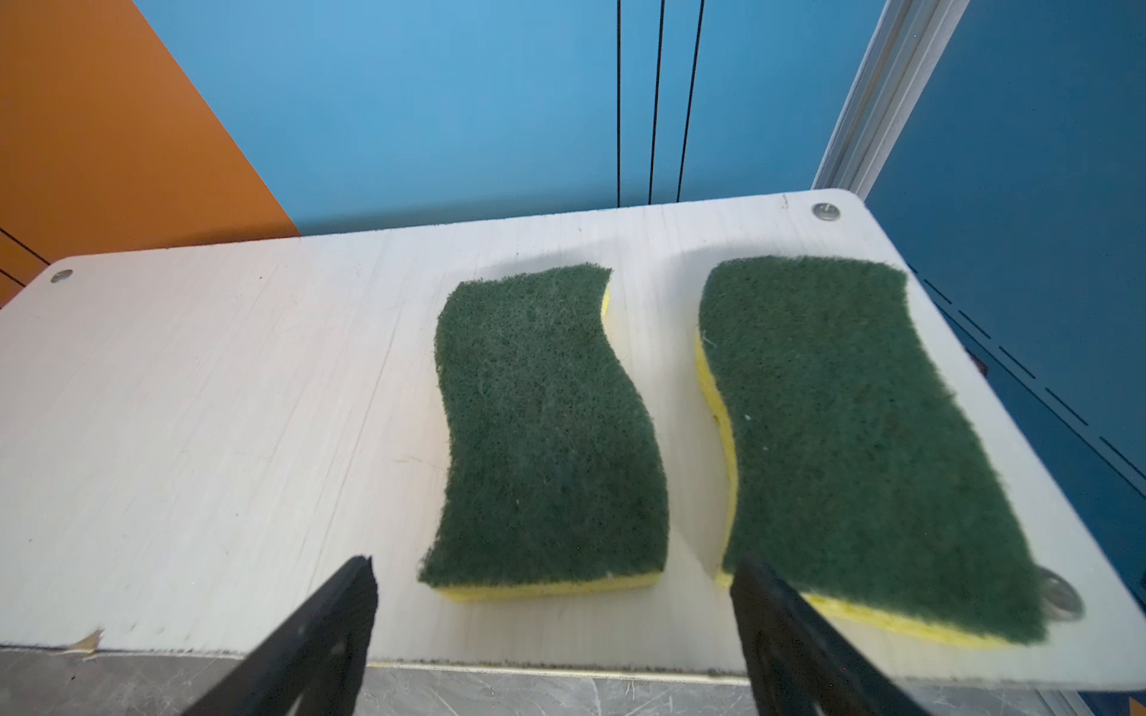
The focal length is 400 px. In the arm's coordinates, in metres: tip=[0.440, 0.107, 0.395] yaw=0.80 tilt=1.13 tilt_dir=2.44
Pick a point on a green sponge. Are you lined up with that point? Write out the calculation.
Green sponge: at (555, 513)
Spot straight below the gripper: (562, 587)
Offset right in the picture ≈ -0.001 m
Offset up in the picture ≈ 0.017 m
Picture right, in the arm's axes = (cos(yaw), sin(yaw)) = (cos(0.80), sin(0.80)) = (0.697, 0.717)
Picture up, in the arm's axes = (-sin(yaw), cos(yaw)) = (-0.717, 0.697)
Move = offset right · picture right + offset up · picture up = -0.001 · (0.697, 0.717) + 0.017 · (-0.717, 0.697) = (-0.013, 0.011) m
New position = tip + move = (0.440, 0.107) + (-0.013, 0.011) = (0.427, 0.118) m
Distance to move = √((-0.013)² + 0.011²) = 0.017 m
Lined up (within 0.02 m)? 0.017 < 0.02, so yes
